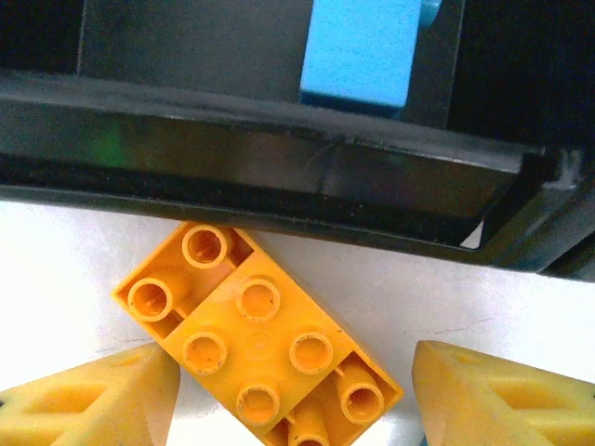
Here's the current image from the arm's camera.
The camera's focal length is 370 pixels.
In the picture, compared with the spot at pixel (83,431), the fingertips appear higher.
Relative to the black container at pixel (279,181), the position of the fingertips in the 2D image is lower.
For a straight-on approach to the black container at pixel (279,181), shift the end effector 0.3 cm left and 5.2 cm up.
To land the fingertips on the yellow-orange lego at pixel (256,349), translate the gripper 0.8 cm left, 1.6 cm up and 1.1 cm back.
